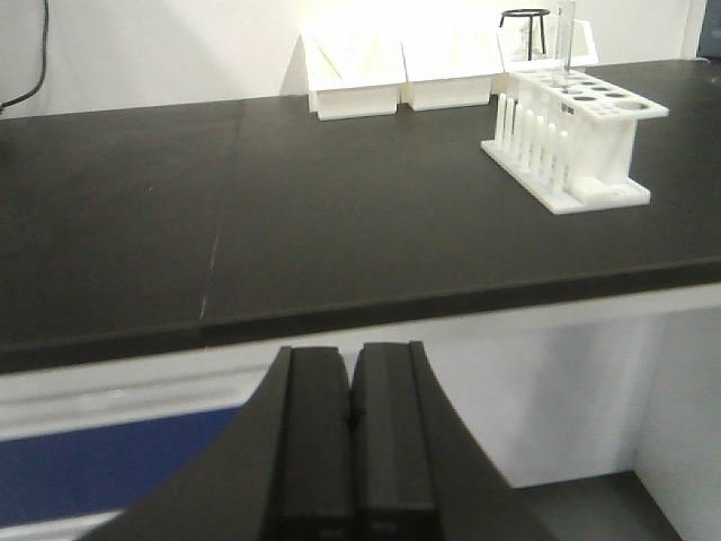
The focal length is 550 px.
The depth of pixel (83, 291) is 49 centimetres.
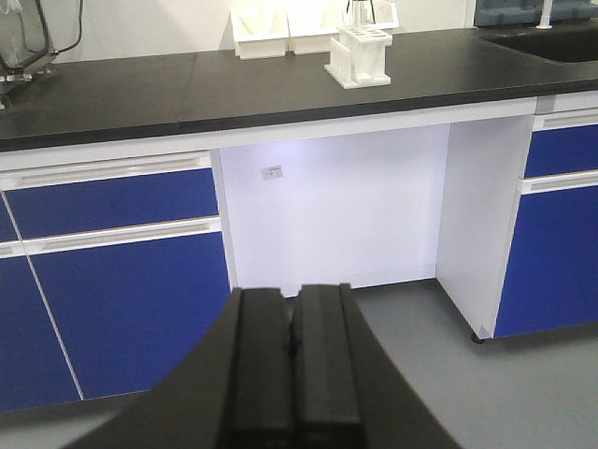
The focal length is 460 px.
The depth of pixel (161, 343) is 108 centimetres.
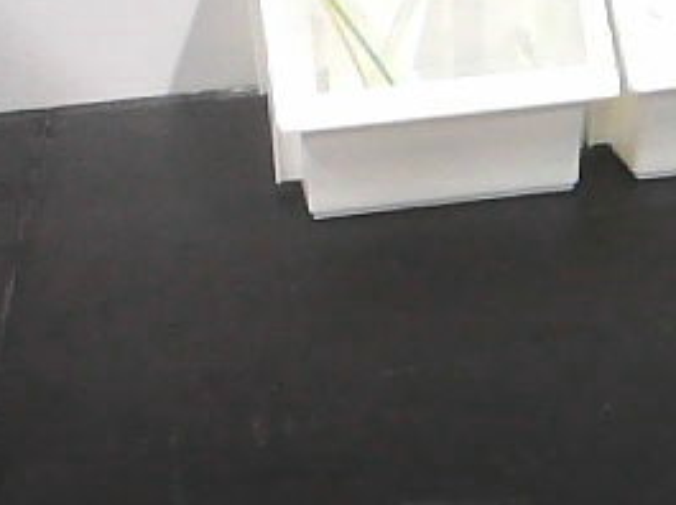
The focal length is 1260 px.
The depth of pixel (205, 77) is 79 centimetres.
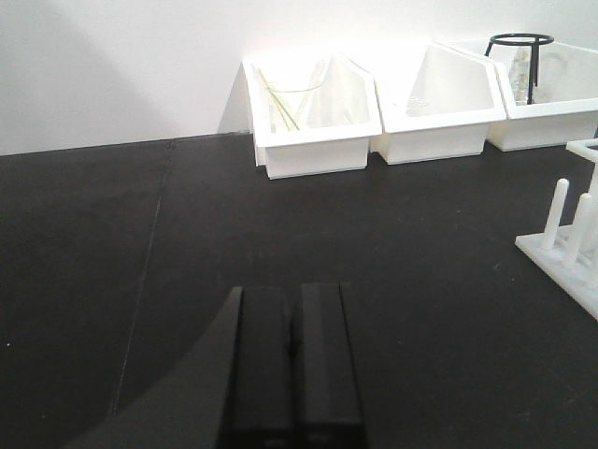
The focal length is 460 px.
The depth of pixel (213, 392) is 8 centimetres.
